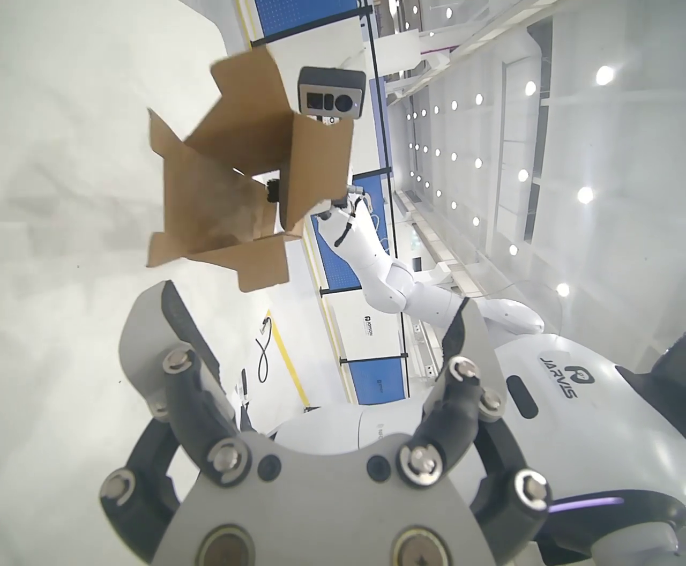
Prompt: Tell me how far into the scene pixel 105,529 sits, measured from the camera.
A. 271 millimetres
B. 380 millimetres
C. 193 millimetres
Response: C. 193 millimetres

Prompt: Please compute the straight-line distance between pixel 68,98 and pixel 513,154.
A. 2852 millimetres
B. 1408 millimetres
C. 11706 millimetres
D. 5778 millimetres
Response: D. 5778 millimetres

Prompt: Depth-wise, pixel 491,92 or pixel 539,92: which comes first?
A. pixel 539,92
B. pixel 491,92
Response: A. pixel 539,92

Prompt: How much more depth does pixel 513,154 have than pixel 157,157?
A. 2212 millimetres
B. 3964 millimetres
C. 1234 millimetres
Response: B. 3964 millimetres

